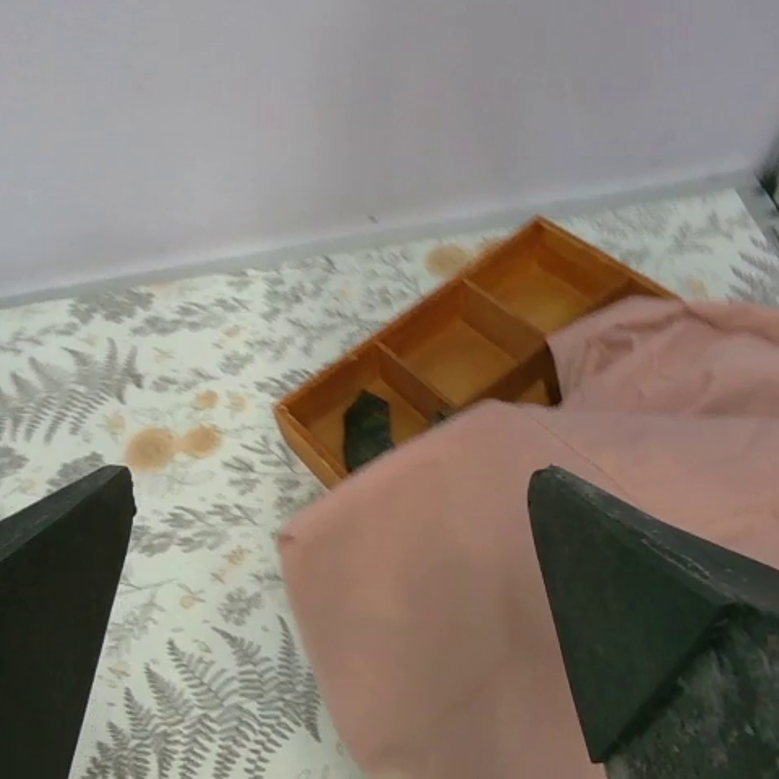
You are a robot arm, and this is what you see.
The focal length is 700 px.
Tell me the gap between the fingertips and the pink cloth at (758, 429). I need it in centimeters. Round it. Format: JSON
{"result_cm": 22}
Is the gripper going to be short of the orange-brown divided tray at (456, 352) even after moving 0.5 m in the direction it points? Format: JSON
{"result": false}
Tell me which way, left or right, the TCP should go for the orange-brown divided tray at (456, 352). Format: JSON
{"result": "right"}
